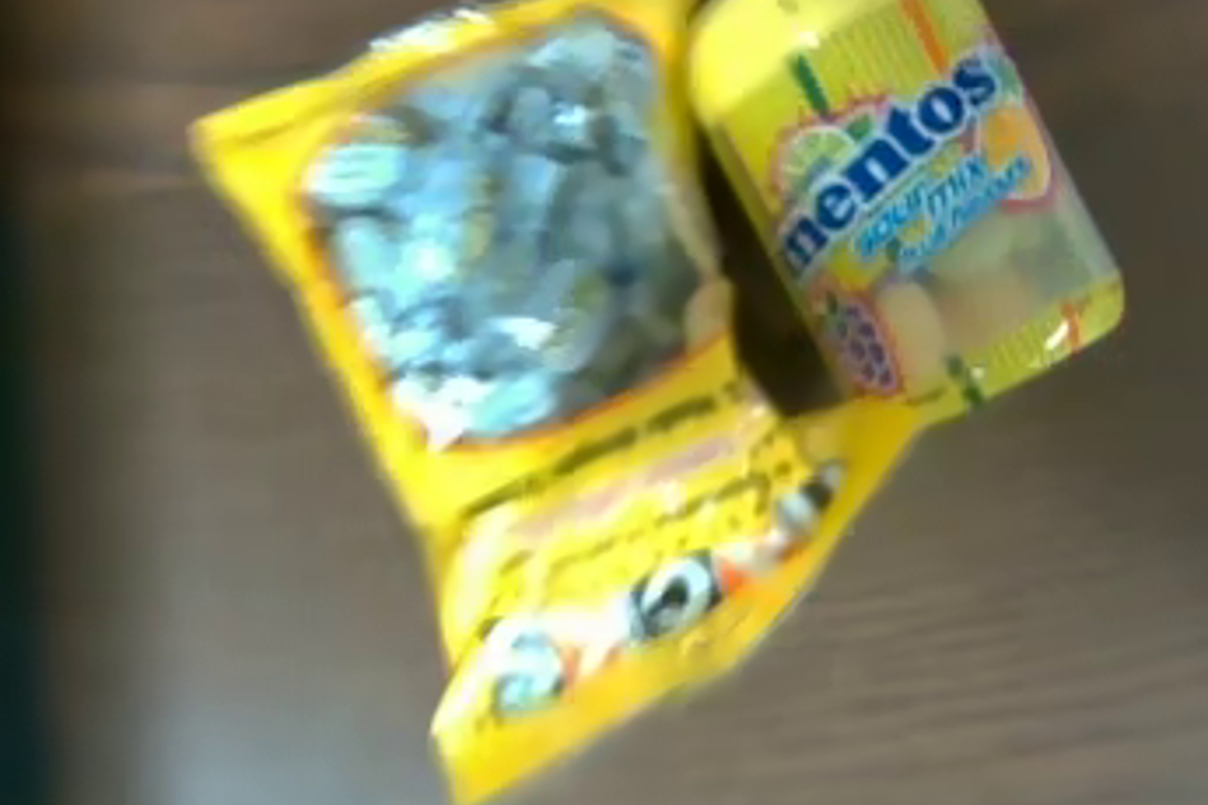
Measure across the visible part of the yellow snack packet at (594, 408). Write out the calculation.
Physical size ≈ 14.2 cm
Edge pixels: (439, 19), (702, 679)
Apparent size = √((702 − 439)² + (679 − 19)²) = 710 px
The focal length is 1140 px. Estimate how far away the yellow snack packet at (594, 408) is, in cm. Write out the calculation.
Distance from the camera = focal length × physical size / apparent size = 1140 × 14.2 / 710 = 22.8 cm
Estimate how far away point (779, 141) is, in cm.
21.5
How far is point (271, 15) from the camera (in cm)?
25.3
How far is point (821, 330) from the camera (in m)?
0.230
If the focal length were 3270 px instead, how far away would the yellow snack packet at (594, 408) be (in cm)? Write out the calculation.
Distance from the camera = focal length × physical size / apparent size = 3270 × 14.2 / 710 = 65.4 cm
